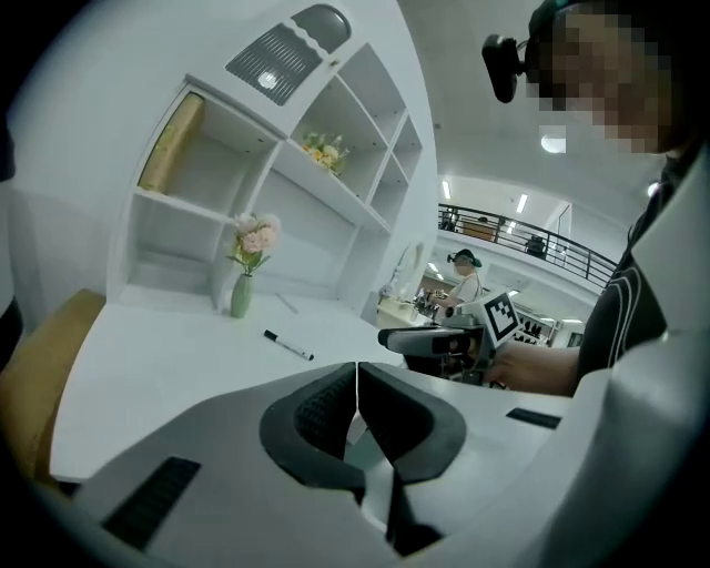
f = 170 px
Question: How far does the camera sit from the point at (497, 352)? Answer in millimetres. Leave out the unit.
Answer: 176

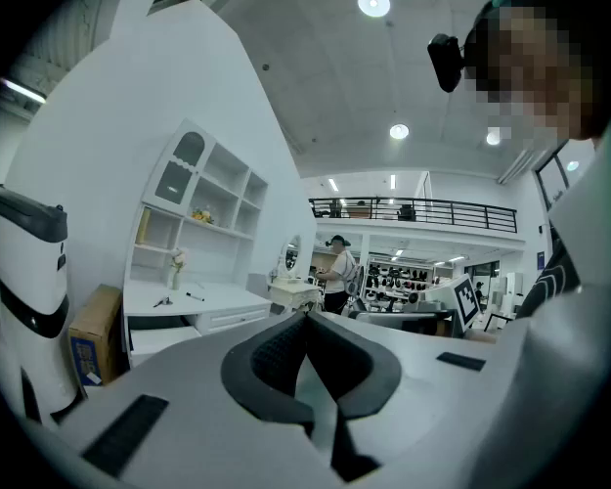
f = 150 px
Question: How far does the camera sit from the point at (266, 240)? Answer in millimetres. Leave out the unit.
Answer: 2010

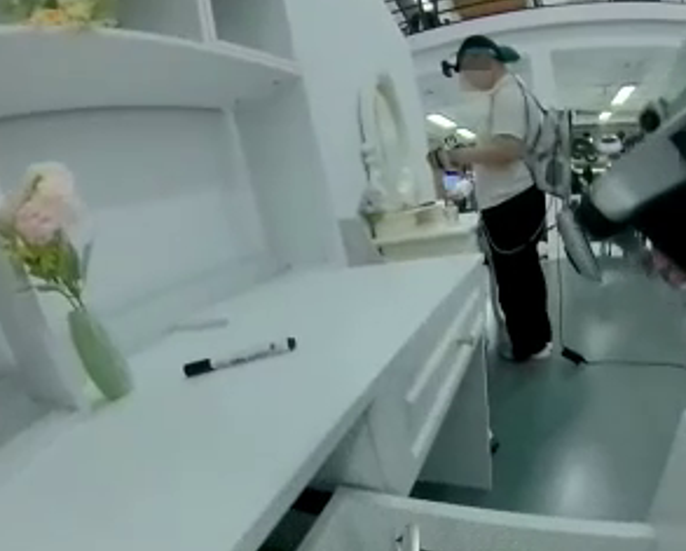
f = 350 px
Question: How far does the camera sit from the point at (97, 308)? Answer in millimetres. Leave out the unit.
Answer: 670

